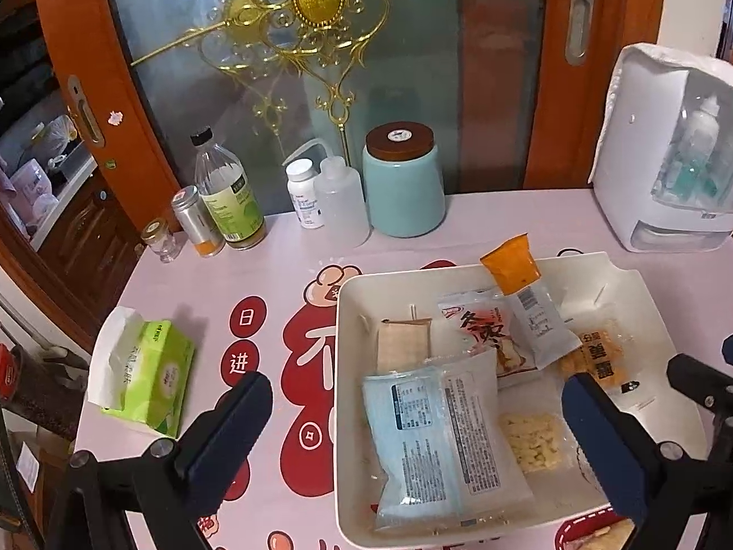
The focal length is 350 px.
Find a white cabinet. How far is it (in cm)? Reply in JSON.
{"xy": [691, 149], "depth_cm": 31.9}
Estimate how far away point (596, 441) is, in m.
0.08
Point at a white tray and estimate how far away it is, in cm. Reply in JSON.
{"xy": [354, 464], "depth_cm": 25.2}
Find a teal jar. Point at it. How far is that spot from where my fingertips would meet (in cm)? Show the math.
Where the fingertips would meet: at (412, 367), depth ≈ 13.1 cm
Teal jar: at (405, 183), depth ≈ 41.3 cm
Ahead = object depth − fingertip depth = 41.3 − 13.1 = 28.2 cm
Right of the fingertips ≈ -0.9 cm
Down from the fingertips ≈ -14.9 cm
Total distance = √(ahead² + right² + down²) = √(28.2² + (-0.9)² + (-14.9)²) = 31.9 cm
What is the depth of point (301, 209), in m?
0.48
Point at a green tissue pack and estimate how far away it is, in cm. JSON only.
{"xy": [146, 380], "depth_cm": 28.5}
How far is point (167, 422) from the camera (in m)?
0.30
